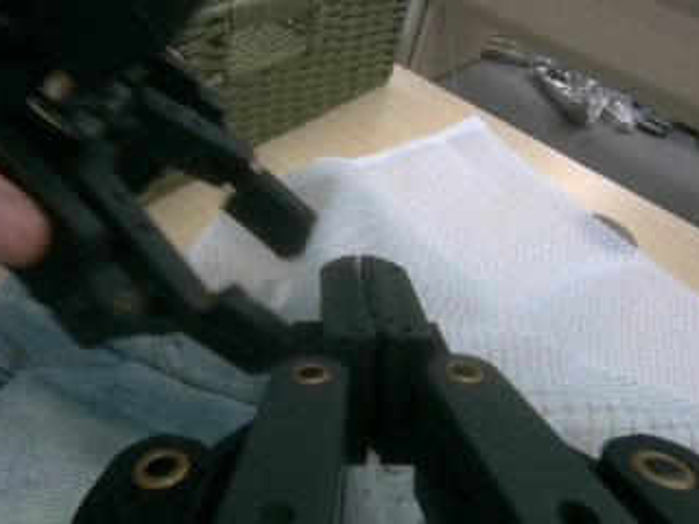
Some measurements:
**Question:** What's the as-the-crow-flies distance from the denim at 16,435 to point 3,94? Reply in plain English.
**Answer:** Roughly 13 cm.

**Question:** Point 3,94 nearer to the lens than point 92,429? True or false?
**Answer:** True

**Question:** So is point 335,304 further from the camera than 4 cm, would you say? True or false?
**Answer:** True

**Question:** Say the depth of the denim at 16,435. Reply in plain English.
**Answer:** Estimated at 18 cm.

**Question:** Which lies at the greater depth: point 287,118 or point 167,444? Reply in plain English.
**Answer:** That would be point 287,118.

